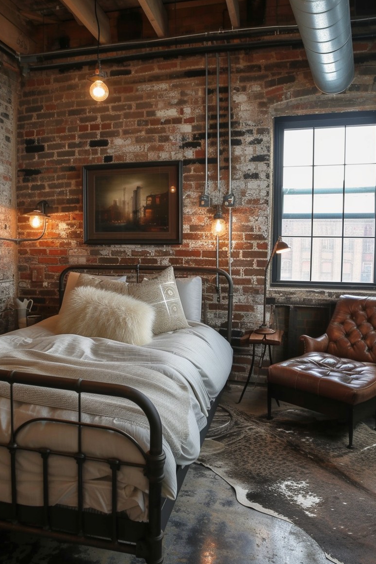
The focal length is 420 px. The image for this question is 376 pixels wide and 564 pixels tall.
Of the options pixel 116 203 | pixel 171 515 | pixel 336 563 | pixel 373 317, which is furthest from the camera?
pixel 116 203

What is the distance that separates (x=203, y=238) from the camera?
391 centimetres

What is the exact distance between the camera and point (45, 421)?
1538mm

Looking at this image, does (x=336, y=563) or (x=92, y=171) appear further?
(x=92, y=171)

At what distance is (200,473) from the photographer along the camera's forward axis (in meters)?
2.42

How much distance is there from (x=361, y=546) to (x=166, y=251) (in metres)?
2.80

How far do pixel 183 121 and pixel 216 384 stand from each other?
251cm

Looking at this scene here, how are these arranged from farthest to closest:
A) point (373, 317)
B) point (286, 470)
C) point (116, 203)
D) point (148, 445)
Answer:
point (116, 203) > point (373, 317) > point (286, 470) > point (148, 445)

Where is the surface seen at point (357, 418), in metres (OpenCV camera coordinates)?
(1.09, 0.88, 2.70)

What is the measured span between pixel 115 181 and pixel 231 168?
1.14 meters

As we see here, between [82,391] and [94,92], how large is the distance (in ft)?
7.89

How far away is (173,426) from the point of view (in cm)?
167

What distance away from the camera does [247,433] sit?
292 centimetres

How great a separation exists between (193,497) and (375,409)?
1482mm

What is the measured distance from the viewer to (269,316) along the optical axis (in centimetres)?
384

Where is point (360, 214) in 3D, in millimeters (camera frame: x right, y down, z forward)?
(1546, -602, 3769)

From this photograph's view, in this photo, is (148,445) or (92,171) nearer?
(148,445)

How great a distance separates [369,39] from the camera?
347cm

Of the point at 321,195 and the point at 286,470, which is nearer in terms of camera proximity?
the point at 286,470

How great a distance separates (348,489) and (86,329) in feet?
6.02

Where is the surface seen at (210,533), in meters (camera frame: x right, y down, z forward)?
(0.10, 1.14, 1.89)

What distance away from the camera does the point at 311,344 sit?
3375mm

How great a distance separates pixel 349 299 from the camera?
3483 millimetres
